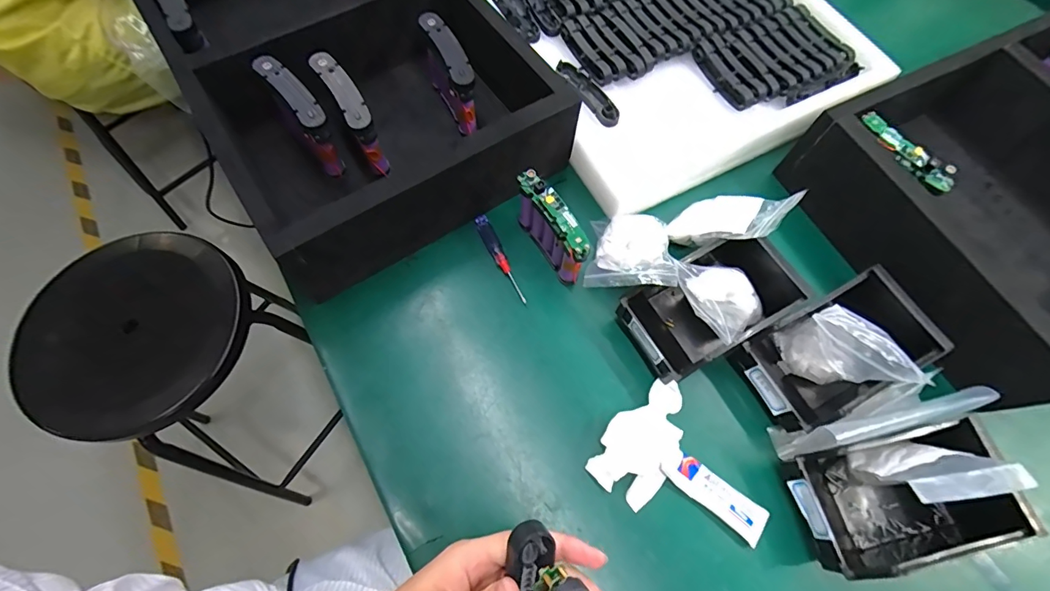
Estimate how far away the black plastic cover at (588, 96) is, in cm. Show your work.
Edges: (561, 61), (616, 125)
Physical span parallel to the image plane: about 11.5 cm
Apparent span = sqrt((616 - 561)^2 + (125 - 61)^2) = 84 px
Focal length: about 450 px
Depth = focal length * physical span / apparent span = 450 * 11.5 / 84 = 61.6 cm
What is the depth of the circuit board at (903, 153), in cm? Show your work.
Edges: (859, 118), (955, 183)
Physical span parallel to the image plane: about 13.0 cm
Apparent span = sqrt((955 - 859)^2 + (183 - 118)^2) = 116 px
Depth = focal length * physical span / apparent span = 450 * 13.0 / 116 = 50.4 cm
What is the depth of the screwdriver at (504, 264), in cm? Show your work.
Edges: (477, 216), (524, 303)
Physical span parallel to the image plane: about 11.9 cm
Apparent span = sqrt((524 - 477)^2 + (303 - 216)^2) = 99 px
Depth = focal length * physical span / apparent span = 450 * 11.9 / 99 = 54.1 cm
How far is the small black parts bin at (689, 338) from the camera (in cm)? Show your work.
Edges: (634, 347), (783, 258)
Physical span parallel to the image plane: about 19.0 cm
Apparent span = sqrt((783 - 634)^2 + (347 - 258)^2) = 174 px
Depth = focal length * physical span / apparent span = 450 * 19.0 / 174 = 49.1 cm
